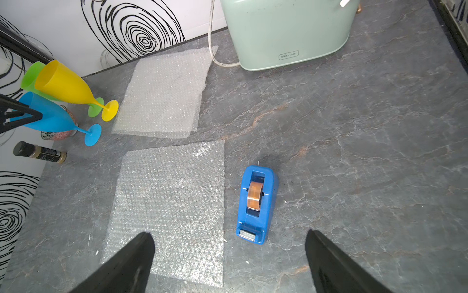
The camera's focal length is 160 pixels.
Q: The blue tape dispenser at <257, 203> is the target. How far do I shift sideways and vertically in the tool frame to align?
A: The gripper should go 4.3 cm to the right and 10.2 cm down.
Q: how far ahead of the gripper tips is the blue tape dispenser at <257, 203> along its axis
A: Approximately 13.1 cm.
